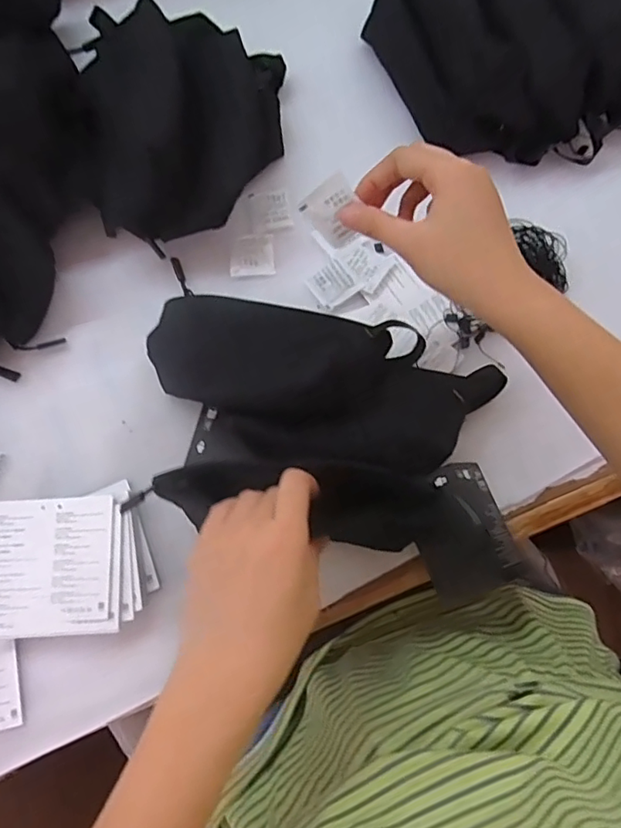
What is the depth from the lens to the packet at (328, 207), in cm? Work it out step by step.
Edges: (315, 189), (356, 237)
Actual span across the line of sight ≈ 4.2 cm
Span in the image = sqrt((356 - 315)^2 + (237 - 189)^2) = 63 px
Focal length ≈ 560 px
Distance from the camera = focal length * actual span / span in the image = 560 * 4.2 / 63 = 37.3 cm
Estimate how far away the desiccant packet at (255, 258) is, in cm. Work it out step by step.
Edges: (230, 256), (274, 256)
Actual span across the line of sight ≈ 3.9 cm
Span in the image = 274 - 230 = 44 px
Distance from the camera = focal length * actual span / span in the image = 560 * 3.9 / 44 = 49.6 cm
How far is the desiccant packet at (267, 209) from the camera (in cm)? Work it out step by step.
Edges: (249, 217), (290, 211)
Actual span across the line of sight ≈ 3.8 cm
Span in the image = sqrt((290 - 249)^2 + (217 - 211)^2) = 41 px
Distance from the camera = focal length * actual span / span in the image = 560 * 3.8 / 41 = 51.9 cm
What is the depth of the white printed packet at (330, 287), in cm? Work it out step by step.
Edges: (316, 302), (351, 271)
Actual span across the line of sight ≈ 4.0 cm
Span in the image = sqrt((351 - 316)^2 + (302 - 271)^2) = 47 px
Distance from the camera = focal length * actual span / span in the image = 560 * 4.0 / 47 = 47.7 cm
